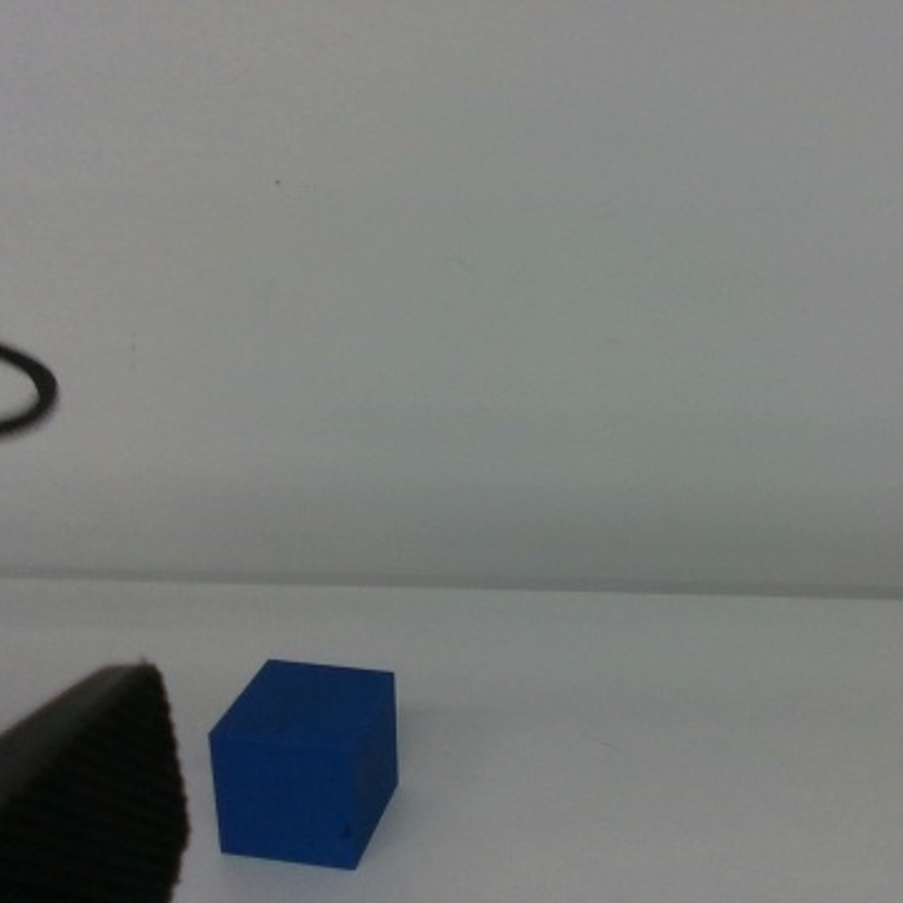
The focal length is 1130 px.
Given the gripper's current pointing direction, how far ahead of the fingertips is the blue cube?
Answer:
about 9.7 inches
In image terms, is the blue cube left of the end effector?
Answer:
yes
